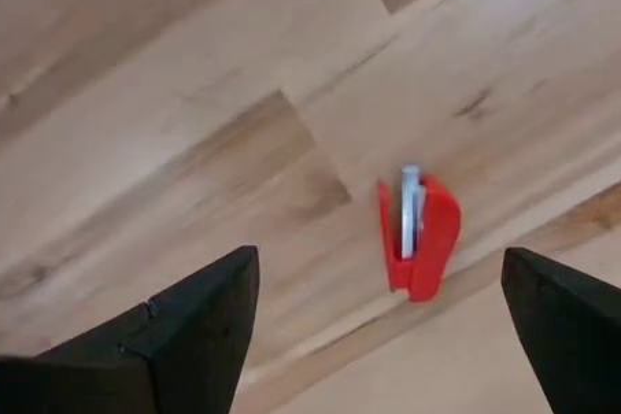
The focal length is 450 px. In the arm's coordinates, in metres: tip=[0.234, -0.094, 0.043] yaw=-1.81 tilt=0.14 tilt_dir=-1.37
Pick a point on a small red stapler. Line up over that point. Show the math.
Small red stapler: pixel (425, 240)
Where the gripper would land: (351, 211)
Error right in the picture ≈ 0.022 m
Error up in the picture ≈ -0.005 m
Picture right, in the arm's axes = (cos(yaw), sin(yaw)) = (cos(-1.81), sin(-1.81)) = (-0.237, -0.972)
Picture up, in the arm's axes = (-sin(yaw), cos(yaw)) = (0.972, -0.237)
Move = error right * picture right + error up * picture up = 0.022 * (-0.237, -0.972) + (-0.005) * (0.972, -0.237) = (-0.010, -0.020) m
New position = tip + move = (0.234, -0.094) + (-0.010, -0.020) = (0.224, -0.114) m
Distance to move = sqrt((-0.010)^2 + (-0.020)^2) = 0.022 m
Lined up before the move (within 0.02 m)? 0.022 >= 0.02, so no
